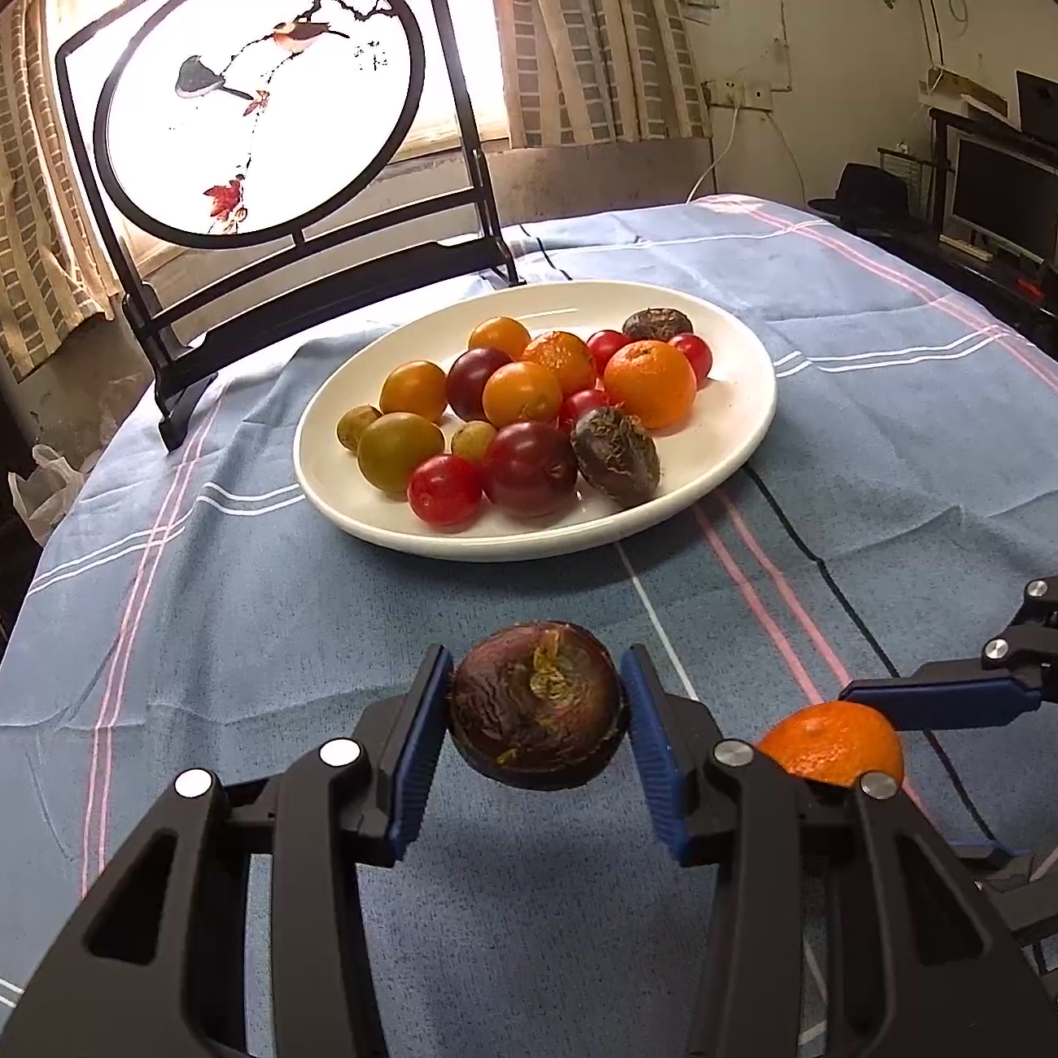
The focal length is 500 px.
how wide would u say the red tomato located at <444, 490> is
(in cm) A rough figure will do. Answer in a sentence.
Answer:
The breadth of the red tomato located at <444, 490> is about 3 cm.
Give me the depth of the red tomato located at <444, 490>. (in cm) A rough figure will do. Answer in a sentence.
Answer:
The red tomato located at <444, 490> is at a depth of 20 cm.
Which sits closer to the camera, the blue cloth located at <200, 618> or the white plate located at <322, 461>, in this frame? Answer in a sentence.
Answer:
Between the white plate located at <322, 461> and the blue cloth located at <200, 618>, the nearer to the camera turns out to be the blue cloth.
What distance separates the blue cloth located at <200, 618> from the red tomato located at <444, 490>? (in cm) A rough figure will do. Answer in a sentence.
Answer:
Taking depth into account, the blue cloth located at <200, 618> and the red tomato located at <444, 490> are 14 cm apart.
